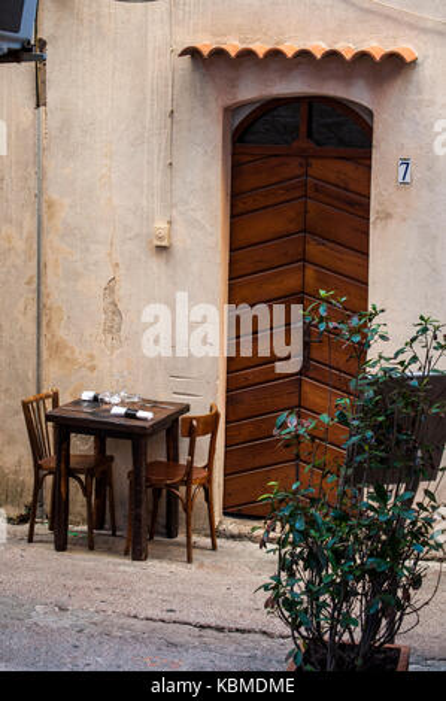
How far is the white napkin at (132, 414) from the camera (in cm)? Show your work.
Opposite edges: (110, 409), (153, 416)
Actual size ≈ 30.6 cm
Size in pixels = √((153 - 110)² + (416 - 409)²) = 44 px
Focal length ≈ 1170 px
Distance from the camera = focal length × actual size / size in pixels = 1170 × 30.6 / 44 = 813.7 cm
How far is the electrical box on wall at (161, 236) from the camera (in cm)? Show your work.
Opposite edges: (161, 221), (161, 248)
Actual size ≈ 19.7 cm
Size in pixels = 248 - 221 = 27 px
Distance from the camera = focal length × actual size / size in pixels = 1170 × 19.7 / 27 = 853.7 cm
